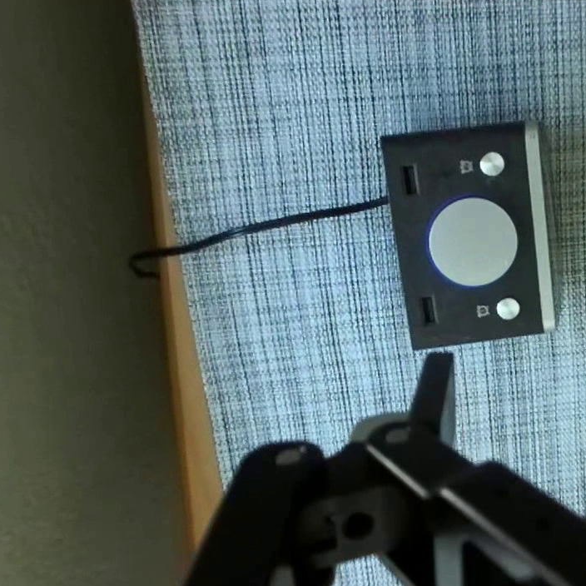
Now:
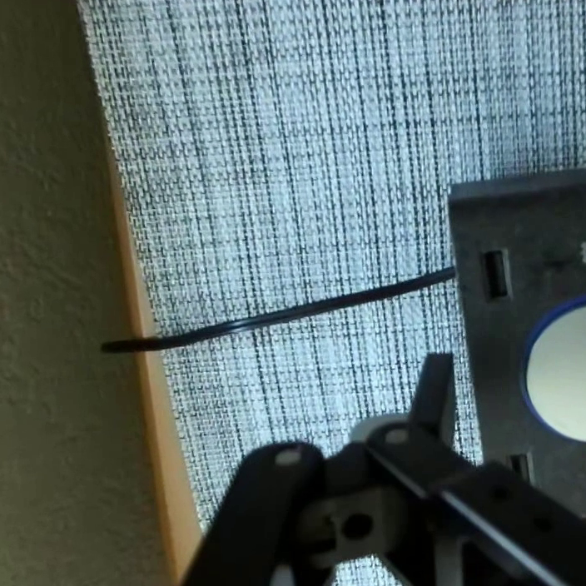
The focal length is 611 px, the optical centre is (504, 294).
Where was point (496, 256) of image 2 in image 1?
[409, 169]
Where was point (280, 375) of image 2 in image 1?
[266, 275]
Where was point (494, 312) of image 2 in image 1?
[409, 204]
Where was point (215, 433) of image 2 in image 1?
[217, 318]
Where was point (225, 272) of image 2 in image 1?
[228, 199]
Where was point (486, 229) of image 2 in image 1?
[404, 151]
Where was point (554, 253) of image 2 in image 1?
[444, 167]
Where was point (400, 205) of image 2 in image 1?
[351, 154]
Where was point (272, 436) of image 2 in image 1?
[259, 320]
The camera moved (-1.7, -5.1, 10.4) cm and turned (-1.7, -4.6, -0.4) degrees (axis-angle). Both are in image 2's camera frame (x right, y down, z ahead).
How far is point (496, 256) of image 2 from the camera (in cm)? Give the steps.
In image 1: (409, 169)
Lens distortion: small
With the camera's turn undone = (409, 169) rotated by (1.7, 4.6, 0.4) degrees = (459, 151)
Shift in y = 151 − 256 = -105 px
Pixels from centre = 151 − 294 = -143 px
Depth = (focal length × move down − pixels from centre × move ahead) ÷ shift = (611 × (-5.1) − (-143) × 10.4) ÷ (-105) = (-3116.1 − (-1487.2)) ÷ (-105) = -1628.9 ÷ (-105) = 15.5 cm
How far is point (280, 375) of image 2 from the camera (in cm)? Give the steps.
In image 1: (266, 275)
Lens distortion: small
With the camera's turn undone = (266, 275) rotated by (1.7, 4.6, 0.4) degrees = (321, 256)
Shift in y = 256 − 375 = -119 px
Pixels from centre = 256 − 294 = -38 px
Depth = (focal length × move down − pixels from centre × move ahead) ÷ shift = (611 × (-5.1) − (-38) × 10.4) ÷ (-119) = (-3116.1 − (-395.2)) ÷ (-119) = -2720.9 ÷ (-119) = 22.9 cm
